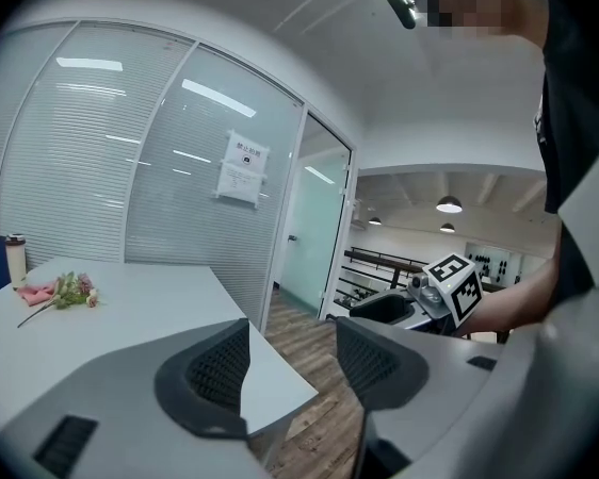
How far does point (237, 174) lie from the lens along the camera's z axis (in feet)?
3.412

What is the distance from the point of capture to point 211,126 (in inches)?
33.88

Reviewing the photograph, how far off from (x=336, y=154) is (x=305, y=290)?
2.001m

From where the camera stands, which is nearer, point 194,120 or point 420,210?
point 194,120

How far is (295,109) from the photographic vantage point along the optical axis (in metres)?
1.271

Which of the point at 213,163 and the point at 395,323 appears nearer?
the point at 395,323

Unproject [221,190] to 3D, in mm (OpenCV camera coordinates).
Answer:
(-523, -335, 989)

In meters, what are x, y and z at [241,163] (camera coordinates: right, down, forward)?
(-0.411, -0.546, 1.045)

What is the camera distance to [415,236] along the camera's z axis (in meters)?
4.826

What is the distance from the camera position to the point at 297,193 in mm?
2541

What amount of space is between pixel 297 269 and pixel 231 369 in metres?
2.378

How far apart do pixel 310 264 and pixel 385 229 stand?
4.438m

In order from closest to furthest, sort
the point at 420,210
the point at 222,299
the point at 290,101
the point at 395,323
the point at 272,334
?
the point at 395,323
the point at 222,299
the point at 290,101
the point at 272,334
the point at 420,210

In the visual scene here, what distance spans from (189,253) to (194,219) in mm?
225

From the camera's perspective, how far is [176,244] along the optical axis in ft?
2.806

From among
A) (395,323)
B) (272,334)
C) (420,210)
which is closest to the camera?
(395,323)

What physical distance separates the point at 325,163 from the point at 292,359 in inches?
96.13

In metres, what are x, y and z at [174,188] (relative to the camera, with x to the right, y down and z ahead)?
(-0.754, -0.310, 0.800)

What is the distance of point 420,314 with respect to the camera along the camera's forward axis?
19.0 cm

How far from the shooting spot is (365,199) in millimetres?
5258

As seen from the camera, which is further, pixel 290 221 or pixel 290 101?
pixel 290 221

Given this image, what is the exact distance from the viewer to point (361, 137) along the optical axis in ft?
6.583

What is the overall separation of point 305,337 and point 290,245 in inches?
54.94
